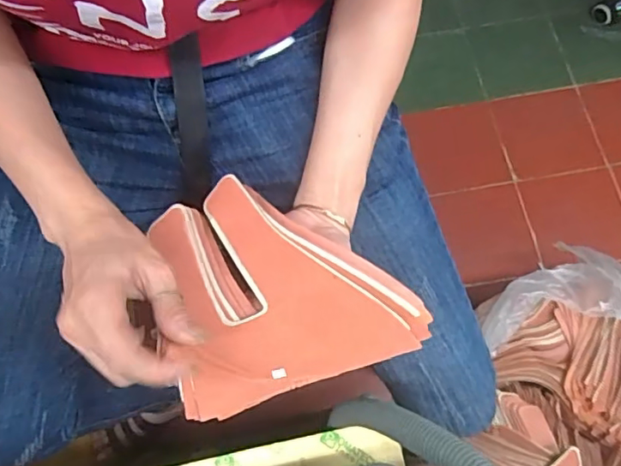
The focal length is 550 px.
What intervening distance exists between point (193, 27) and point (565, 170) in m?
0.97

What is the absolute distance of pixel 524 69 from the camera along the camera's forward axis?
3.936 feet

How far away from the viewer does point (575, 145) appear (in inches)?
44.73

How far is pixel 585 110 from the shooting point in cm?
115.9

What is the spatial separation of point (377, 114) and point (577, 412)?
2.082 feet

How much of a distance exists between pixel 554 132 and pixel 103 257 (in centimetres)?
107.1

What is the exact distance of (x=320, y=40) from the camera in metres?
0.47

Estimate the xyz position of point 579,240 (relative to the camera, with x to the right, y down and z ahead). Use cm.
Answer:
(51.9, 1.4, 105.3)

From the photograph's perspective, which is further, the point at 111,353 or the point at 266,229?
the point at 266,229

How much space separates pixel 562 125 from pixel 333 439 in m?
0.94

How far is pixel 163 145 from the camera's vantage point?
0.48 metres

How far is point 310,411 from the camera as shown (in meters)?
0.95

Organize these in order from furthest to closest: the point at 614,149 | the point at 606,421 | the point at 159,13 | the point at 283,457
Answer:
1. the point at 614,149
2. the point at 606,421
3. the point at 283,457
4. the point at 159,13

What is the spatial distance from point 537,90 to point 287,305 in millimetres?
1026

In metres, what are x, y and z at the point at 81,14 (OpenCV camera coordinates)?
(-0.131, -0.126, 0.314)

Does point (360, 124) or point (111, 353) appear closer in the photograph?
point (111, 353)

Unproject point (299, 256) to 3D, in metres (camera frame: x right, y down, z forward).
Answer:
(-0.008, 0.017, 0.382)

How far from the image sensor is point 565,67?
3.911 ft

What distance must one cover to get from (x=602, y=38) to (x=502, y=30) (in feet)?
0.69

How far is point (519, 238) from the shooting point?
1085 mm

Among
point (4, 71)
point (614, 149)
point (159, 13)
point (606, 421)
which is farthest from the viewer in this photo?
point (614, 149)

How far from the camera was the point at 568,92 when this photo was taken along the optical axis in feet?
3.86

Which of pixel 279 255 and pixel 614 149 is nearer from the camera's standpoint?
pixel 279 255
